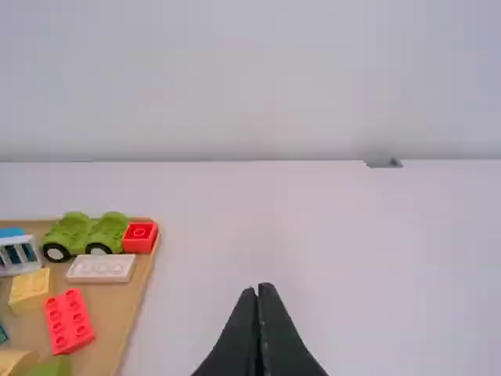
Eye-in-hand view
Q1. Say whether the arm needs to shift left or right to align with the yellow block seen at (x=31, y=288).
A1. left

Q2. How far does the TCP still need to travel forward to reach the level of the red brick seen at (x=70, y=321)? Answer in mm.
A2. 126

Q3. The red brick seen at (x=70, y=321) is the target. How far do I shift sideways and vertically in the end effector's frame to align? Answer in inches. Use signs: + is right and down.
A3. -6.7, 6.1

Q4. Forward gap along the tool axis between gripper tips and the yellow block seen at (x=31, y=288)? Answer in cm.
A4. 15.4

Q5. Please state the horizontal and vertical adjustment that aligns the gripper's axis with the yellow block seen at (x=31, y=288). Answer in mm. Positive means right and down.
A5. -221, 144

